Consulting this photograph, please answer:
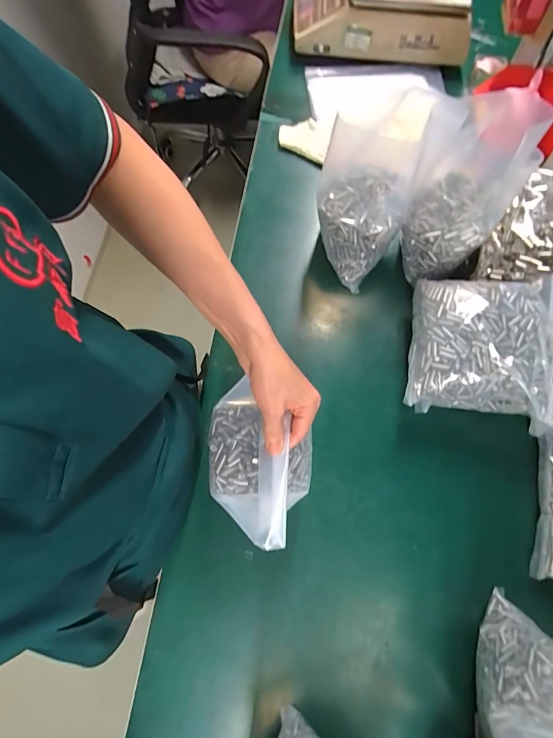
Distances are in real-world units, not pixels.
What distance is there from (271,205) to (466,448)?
47.6 cm

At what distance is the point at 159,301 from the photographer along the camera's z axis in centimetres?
50.7

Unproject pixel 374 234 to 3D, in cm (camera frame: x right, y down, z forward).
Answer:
(13.4, -18.0, 50.5)

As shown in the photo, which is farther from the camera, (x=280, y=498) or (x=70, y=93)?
(x=280, y=498)

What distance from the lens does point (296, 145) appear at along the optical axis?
65.5 centimetres

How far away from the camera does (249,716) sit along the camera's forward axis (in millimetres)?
405

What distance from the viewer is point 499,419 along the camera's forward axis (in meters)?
0.482

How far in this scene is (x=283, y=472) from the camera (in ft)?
1.213

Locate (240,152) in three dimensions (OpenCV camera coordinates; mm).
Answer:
(-136, -868, 1576)

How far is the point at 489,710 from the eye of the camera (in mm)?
321

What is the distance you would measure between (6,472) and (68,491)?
0.040 meters

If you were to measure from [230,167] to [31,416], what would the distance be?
5.192 feet

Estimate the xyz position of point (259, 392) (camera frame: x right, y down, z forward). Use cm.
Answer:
(-1.4, 2.3, 34.9)

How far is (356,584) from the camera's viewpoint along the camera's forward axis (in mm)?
438

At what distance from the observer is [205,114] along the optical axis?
3.830 feet

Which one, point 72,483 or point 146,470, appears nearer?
point 72,483

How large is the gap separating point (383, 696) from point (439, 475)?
0.259 meters

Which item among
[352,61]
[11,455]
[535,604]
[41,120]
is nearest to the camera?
[11,455]

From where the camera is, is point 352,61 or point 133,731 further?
point 352,61

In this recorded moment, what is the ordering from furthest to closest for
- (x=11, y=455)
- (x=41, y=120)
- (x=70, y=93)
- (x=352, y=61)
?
(x=352, y=61) → (x=70, y=93) → (x=41, y=120) → (x=11, y=455)

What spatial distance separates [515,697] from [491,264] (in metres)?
0.471

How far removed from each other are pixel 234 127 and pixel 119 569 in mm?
1232

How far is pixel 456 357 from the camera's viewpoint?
428mm
